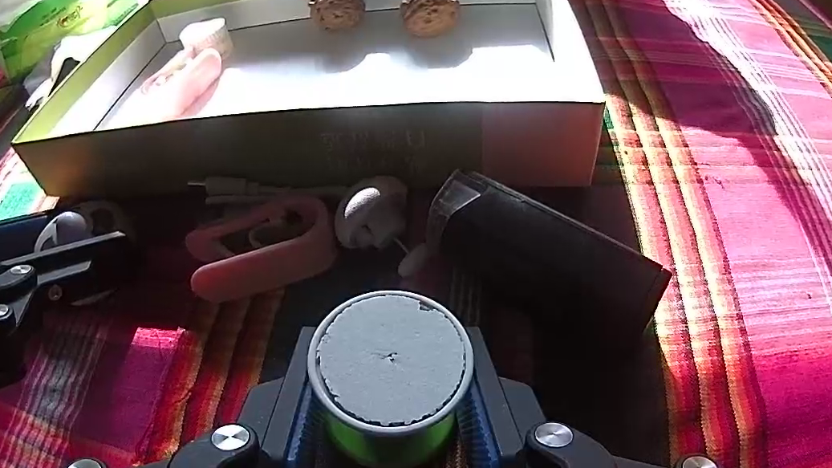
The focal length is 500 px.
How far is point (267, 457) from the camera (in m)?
0.076
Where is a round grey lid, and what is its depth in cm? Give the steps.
Location: (390, 355)
Endpoints: (319, 377), (466, 342)
Size in the image = sqrt((466 - 319)^2 + (377 - 342)^2) = 151 px
Physical size: about 3.1 cm
Depth = focal length * physical size / size in the image = 500 * 3.1 / 151 = 10.3 cm
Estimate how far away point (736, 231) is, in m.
0.137
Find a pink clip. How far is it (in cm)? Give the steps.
Location: (269, 261)
Endpoints: (198, 268), (331, 224)
Size in the image = sqrt((331 - 198)^2 + (268 - 224)^2) = 140 px
Physical size: about 4.3 cm
Depth = focal length * physical size / size in the image = 500 * 4.3 / 140 = 15.4 cm
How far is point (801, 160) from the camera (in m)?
0.151
